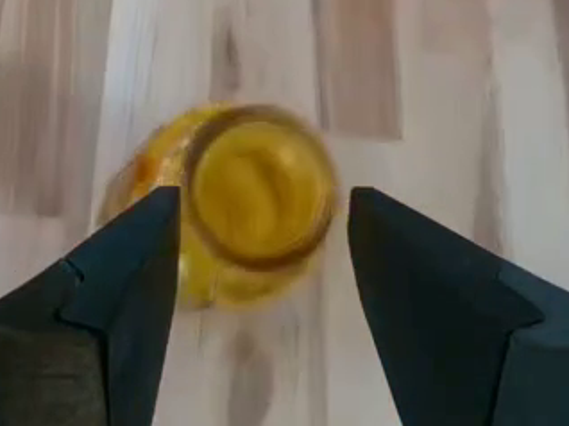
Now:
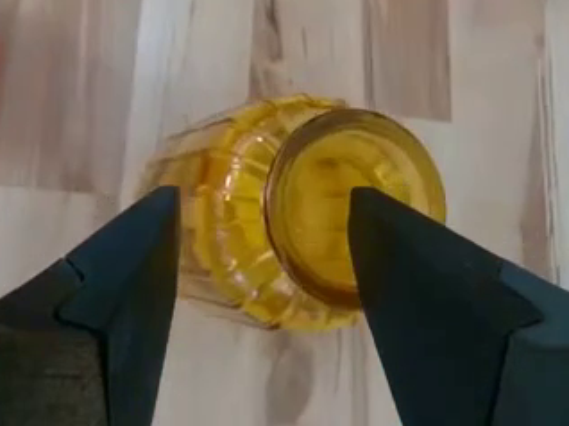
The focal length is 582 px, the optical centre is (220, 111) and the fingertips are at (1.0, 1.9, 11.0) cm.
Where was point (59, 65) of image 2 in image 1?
[34, 101]
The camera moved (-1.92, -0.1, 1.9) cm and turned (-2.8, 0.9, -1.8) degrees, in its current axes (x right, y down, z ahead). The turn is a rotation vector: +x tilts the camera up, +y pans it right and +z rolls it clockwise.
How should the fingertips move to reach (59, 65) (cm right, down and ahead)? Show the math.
Match in image 1: (34, 101)
Lens distortion: small
With the camera's turn undone = (34, 101) rotated by (2.8, -0.9, 1.8) degrees = (24, 66)
Shift in x = 24 - 59 = -35 px
Pixels from centre = 24 - 220 = -196 px
Depth = (focal length · move right - pixels from centre · move ahead) / shift = (582 · (-1.92) - (-196) · 1.9) / (-35) = (-1117.44 - (-372.4)) / (-35) = -745.04 / (-35) = 21.3 cm
Right of the camera = (x - centre x) · depth / focal length = (59 - 220) · 21.3 / 582 = -5.9 cm
Down from the camera = (y - centre y) · depth / focal length = (65 - 111) · 21.3 / 582 = -1.7 cm
From the fingertips = (right, down, depth) - fingertips = (-5.9, -1.7, 21.3) - (1.0, 1.9, 11.0) = (-6.9, -3.6, 10.3) cm
Between the fingers? no
